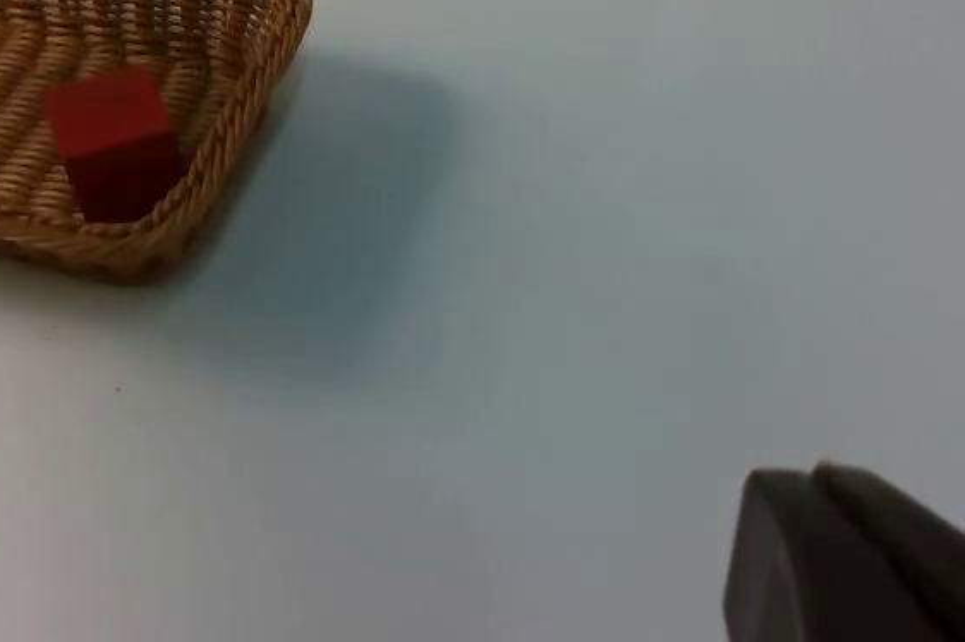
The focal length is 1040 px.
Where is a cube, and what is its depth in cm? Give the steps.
Location: (114, 134)
Edges: (64, 165), (174, 127)
Span in pixels = √((174 - 64)² + (165 - 127)²) = 116 px
Actual span ≈ 5.1 cm
Depth = focal length × actual span / span in pixels = 1040 × 5.1 / 116 = 45.7 cm
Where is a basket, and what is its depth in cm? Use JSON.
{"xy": [270, 24], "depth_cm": 52.4}
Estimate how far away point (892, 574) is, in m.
0.095
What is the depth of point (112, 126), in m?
0.482
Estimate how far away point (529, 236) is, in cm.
50.2
